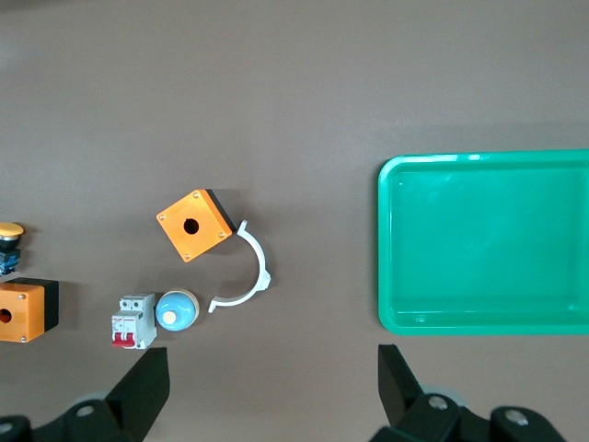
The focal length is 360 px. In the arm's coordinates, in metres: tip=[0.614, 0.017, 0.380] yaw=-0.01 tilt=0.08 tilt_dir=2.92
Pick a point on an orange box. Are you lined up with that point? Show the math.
Orange box: at (195, 223)
Where the gripper would land: (306, 236)
Gap right in the image ≈ -0.152 m
Gap up in the image ≈ 0.027 m
Image right, in the arm's axes = (cos(yaw), sin(yaw)) = (cos(-0.01), sin(-0.01)) = (1.000, -0.010)
Image up, in the arm's axes = (-sin(yaw), cos(yaw)) = (0.010, 1.000)
Move = gap right · image right + gap up · image up = -0.152 · (1.000, -0.010) + 0.027 · (0.010, 1.000) = (-0.152, 0.029) m
Goal = tip + move = (0.614, 0.017) + (-0.152, 0.029) = (0.462, 0.046) m
Length of the move = √((-0.152)² + 0.029²) = 0.155 m
Lined up (within 0.02 m)? 0.155 ≥ 0.02, so no
